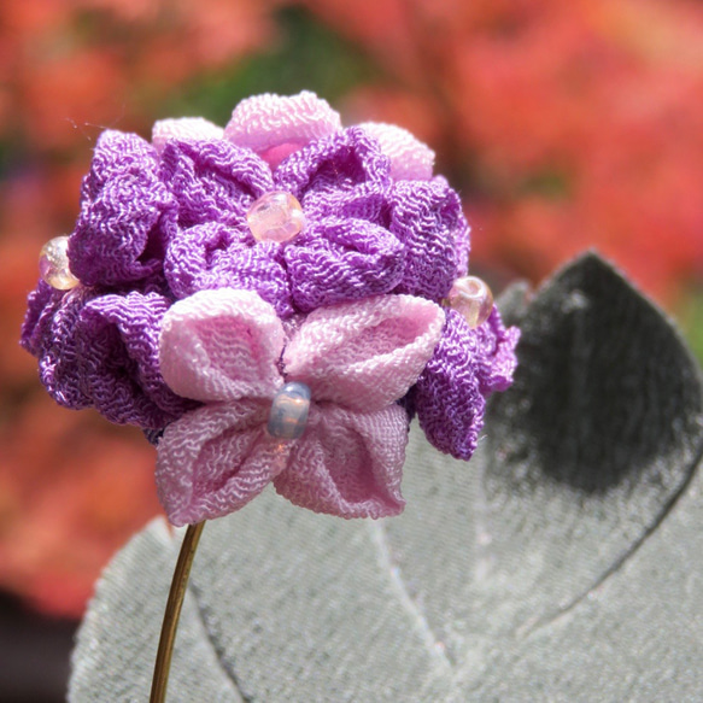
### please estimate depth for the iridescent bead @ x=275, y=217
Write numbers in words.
Eight centimetres.

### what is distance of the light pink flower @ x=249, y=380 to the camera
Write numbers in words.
Eight centimetres.

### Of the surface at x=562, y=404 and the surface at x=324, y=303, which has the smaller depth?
The surface at x=324, y=303.

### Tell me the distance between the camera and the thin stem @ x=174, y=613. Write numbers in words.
Eight centimetres.

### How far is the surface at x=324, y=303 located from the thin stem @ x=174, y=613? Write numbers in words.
Two centimetres.

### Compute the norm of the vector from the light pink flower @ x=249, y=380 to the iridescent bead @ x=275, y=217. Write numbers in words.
One centimetre.

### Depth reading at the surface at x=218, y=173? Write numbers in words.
Eight centimetres.

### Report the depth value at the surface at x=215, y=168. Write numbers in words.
Eight centimetres.

